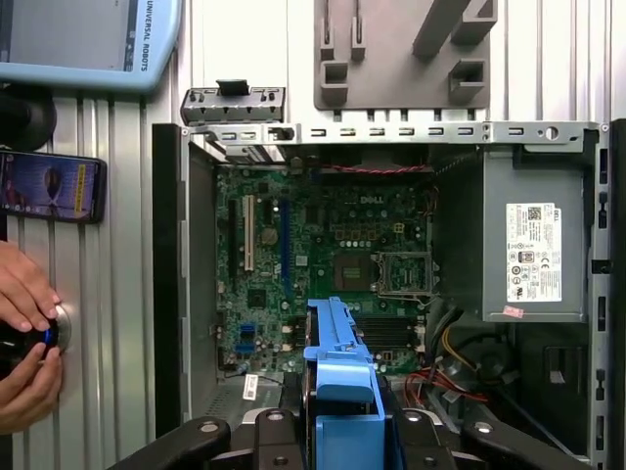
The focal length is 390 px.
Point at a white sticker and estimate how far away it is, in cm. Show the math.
Pixel: (533, 224)
Endpoints: (533, 204), (533, 301)
Span in the image = 301 − 204 = 97 px
Actual span ≈ 7.6 cm
Depth = focal length × actual span ÷ span in the image = 390 × 7.6 ÷ 97 = 30.6 cm
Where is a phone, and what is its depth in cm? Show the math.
Pixel: (62, 188)
Endpoints: (48, 219), (54, 154)
Span in the image = √((54 − 48)² + (219 − 154)²) = 65 px
Actual span ≈ 7.9 cm
Depth = focal length × actual span ÷ span in the image = 390 × 7.9 ÷ 65 = 47.4 cm
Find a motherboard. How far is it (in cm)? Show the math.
Pixel: (303, 235)
Endpoints: (218, 269), (435, 271)
Span in the image = √((435 − 218)² + (271 − 269)²) = 217 px
Actual span ≈ 24.7 cm
Depth = focal length × actual span ÷ span in the image = 390 × 24.7 ÷ 217 = 44.4 cm
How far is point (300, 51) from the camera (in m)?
0.47
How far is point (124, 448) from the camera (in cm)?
48.3
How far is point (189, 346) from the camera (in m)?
0.30
